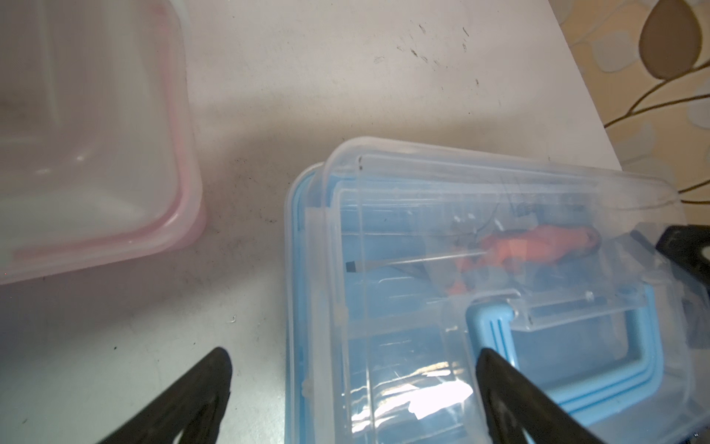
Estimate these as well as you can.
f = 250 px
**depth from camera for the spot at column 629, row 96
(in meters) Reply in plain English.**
The z-distance from the camera to the spot at column 629, row 96 is 0.413 meters.

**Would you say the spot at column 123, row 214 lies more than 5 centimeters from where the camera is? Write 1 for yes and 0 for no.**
1

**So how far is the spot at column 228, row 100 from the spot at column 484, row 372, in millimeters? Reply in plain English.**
The estimated distance from the spot at column 484, row 372 to the spot at column 228, row 100 is 231 millimeters.

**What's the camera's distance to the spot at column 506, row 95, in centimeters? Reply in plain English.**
Measured from the camera, the spot at column 506, row 95 is 32.2 centimeters away.

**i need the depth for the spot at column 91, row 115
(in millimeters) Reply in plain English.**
The spot at column 91, row 115 lies at roughly 67 millimeters from the camera.

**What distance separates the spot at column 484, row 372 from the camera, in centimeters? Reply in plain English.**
The estimated depth of the spot at column 484, row 372 from the camera is 8.9 centimeters.

